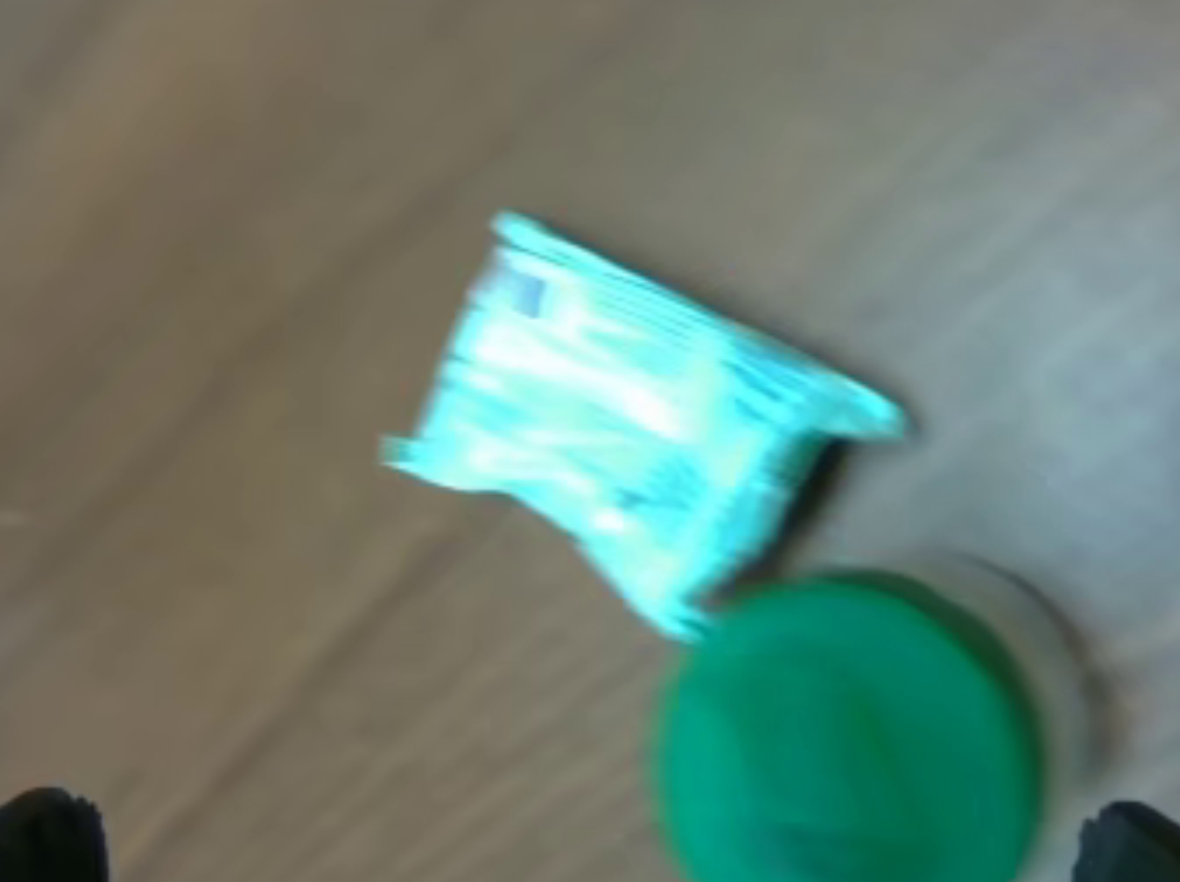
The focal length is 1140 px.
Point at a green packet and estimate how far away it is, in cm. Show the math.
Position in the image: (618, 411)
Edges: (588, 551), (707, 313)
Span in the image = √((707 − 588)² + (551 − 313)²) = 266 px
True span ≈ 6.5 cm
Depth = focal length × true span / span in the image = 1140 × 6.5 / 266 = 27.9 cm
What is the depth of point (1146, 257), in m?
0.245
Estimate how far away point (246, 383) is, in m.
0.377
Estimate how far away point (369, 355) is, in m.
0.351
